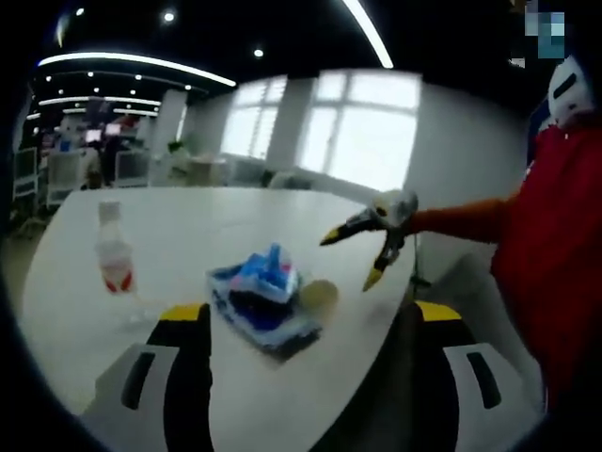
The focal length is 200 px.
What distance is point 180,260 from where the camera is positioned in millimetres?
366

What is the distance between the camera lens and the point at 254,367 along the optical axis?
19.6 cm

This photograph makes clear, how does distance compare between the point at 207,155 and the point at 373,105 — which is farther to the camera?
the point at 207,155

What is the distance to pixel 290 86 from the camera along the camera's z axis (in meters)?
3.056

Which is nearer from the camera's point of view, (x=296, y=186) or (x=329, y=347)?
(x=329, y=347)

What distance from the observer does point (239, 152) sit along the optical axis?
12.722 ft

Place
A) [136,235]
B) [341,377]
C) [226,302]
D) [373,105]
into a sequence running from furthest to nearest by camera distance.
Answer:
[373,105] > [136,235] > [226,302] > [341,377]

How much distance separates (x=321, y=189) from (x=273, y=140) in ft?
4.427

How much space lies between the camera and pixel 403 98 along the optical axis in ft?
6.891

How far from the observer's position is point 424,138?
2045 mm

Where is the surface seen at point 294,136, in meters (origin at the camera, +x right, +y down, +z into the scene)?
(-0.226, -1.406, 3.100)

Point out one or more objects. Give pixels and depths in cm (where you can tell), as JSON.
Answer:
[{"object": "clear bottle", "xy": [113, 261]}, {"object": "pale blue flat packet", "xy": [274, 325], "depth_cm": 27.7}, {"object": "white table", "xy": [235, 221], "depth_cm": 69.3}, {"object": "white patterned paper cup", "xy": [318, 294], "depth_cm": 32.4}, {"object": "blue plastic pack", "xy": [264, 277], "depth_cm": 30.3}]

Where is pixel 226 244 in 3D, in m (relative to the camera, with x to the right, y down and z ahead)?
(-0.222, 0.063, 0.505)

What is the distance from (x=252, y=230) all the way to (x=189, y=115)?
6.327 meters

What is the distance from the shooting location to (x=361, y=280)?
1.628ft

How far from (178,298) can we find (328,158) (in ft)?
9.245

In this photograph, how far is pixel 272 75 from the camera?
327.1 cm

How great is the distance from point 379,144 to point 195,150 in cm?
506.2
